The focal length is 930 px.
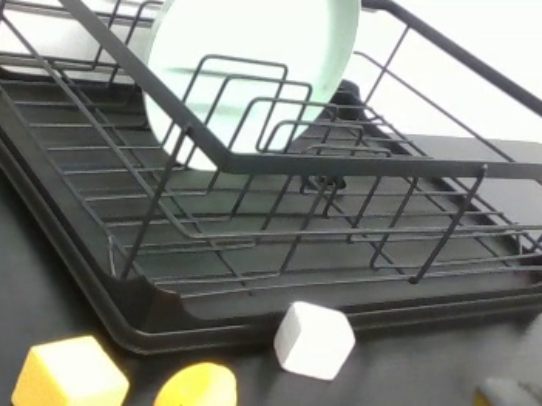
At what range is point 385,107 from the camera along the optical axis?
1.034 meters

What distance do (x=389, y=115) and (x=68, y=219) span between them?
555 millimetres

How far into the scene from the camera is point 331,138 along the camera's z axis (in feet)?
2.928

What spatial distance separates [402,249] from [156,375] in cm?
30.1

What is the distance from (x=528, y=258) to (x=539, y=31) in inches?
16.08

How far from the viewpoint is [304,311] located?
56.0cm

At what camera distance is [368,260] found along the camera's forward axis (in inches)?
28.04

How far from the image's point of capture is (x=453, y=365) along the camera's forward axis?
64.3cm

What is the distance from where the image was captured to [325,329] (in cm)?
55.5

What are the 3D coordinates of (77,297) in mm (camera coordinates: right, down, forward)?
(-114, 56, 542)

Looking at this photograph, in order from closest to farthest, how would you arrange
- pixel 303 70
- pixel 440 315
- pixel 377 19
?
pixel 440 315 → pixel 303 70 → pixel 377 19

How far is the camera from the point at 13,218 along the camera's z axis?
23.06 inches

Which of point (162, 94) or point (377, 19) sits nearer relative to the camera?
point (162, 94)

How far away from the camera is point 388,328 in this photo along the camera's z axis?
651 millimetres

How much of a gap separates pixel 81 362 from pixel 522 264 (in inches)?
18.76

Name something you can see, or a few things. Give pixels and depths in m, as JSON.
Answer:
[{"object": "plate", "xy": [271, 20], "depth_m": 0.759}, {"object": "rack", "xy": [308, 232], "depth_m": 0.659}]

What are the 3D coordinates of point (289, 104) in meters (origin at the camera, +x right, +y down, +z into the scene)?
(0.016, -0.086, 0.813)
